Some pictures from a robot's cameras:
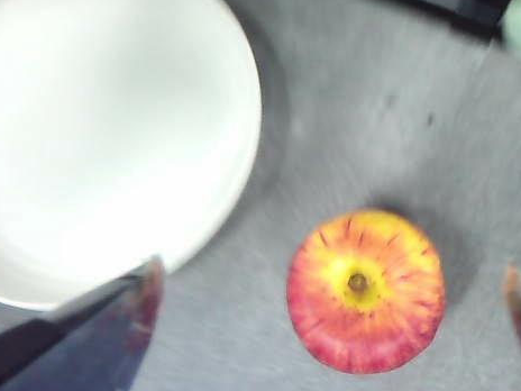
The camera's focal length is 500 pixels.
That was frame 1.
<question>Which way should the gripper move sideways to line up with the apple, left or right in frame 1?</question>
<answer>right</answer>
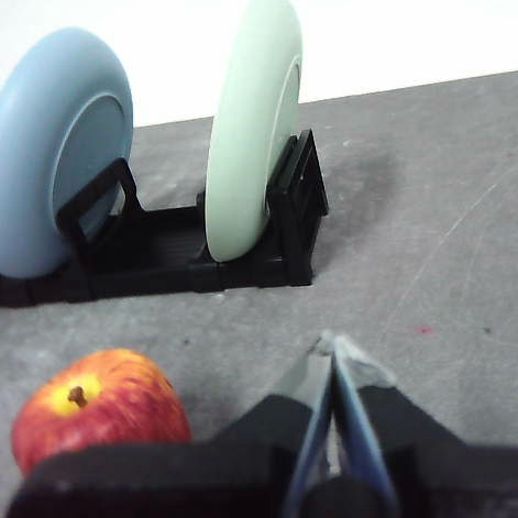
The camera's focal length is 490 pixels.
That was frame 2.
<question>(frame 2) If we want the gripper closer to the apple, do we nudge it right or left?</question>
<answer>left</answer>
